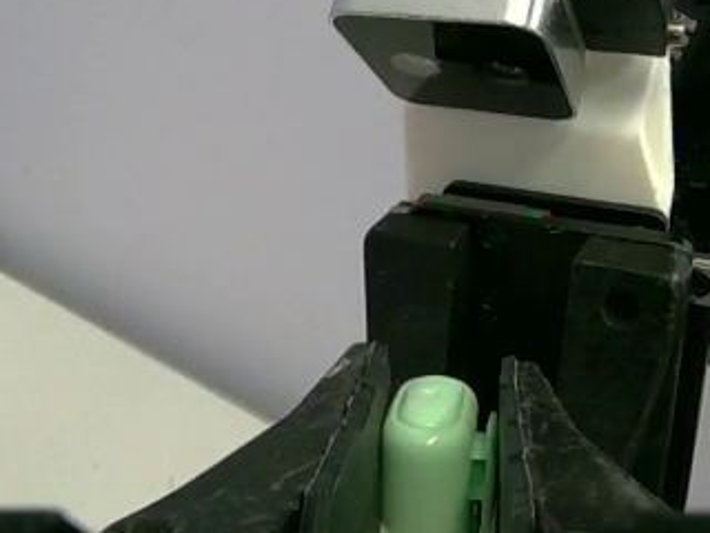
How far does the point at (x=316, y=398) lie from the point of view of this shot in centimetres?
Answer:
It's roughly 12 cm from the lens.
Tell me the distance from the viewpoint to the point at (x=311, y=416). In centimetres, please.
Answer:
Around 11 cm.
From where this photo was taken, how far away is the point at (x=553, y=276) in centimetres?
Answer:
I'd estimate 17 cm.
please estimate depth for the point at (x=198, y=83)
In centimetres, please.
Answer:
The point at (x=198, y=83) sits about 82 cm away.
